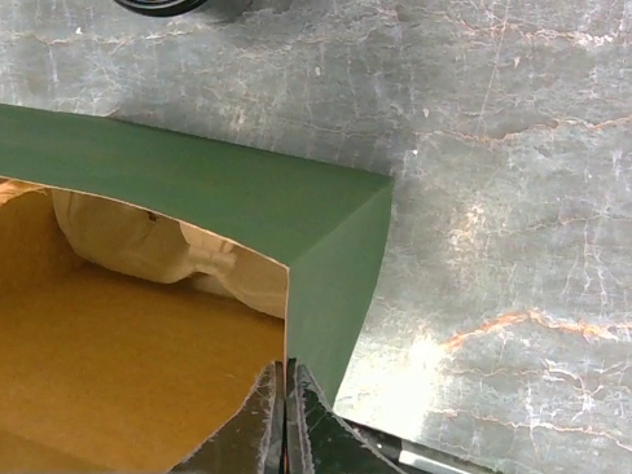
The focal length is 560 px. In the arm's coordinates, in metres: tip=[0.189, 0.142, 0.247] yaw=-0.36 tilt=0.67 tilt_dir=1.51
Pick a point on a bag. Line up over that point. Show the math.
Bag: at (75, 264)
Going straight down, the gripper lands at: (370, 251)
Offset right in the picture ≈ -0.200 m
Offset up in the picture ≈ -0.012 m
Picture right, in the arm's axes = (cos(yaw), sin(yaw)) = (cos(-0.36), sin(-0.36)) = (0.936, -0.352)
Picture up, in the arm's axes = (-sin(yaw), cos(yaw)) = (0.352, 0.936)
Move = offset right × picture right + offset up × picture up = -0.200 × (0.936, -0.352) + (-0.012) × (0.352, 0.936) = (-0.191, 0.059) m
Goal = tip + move = (0.189, 0.142) + (-0.191, 0.059) = (-0.002, 0.201) m
Distance to move = √((-0.191)² + 0.059²) = 0.200 m
Lined up already (within 0.02 m)? 0.200 ≥ 0.02, so no
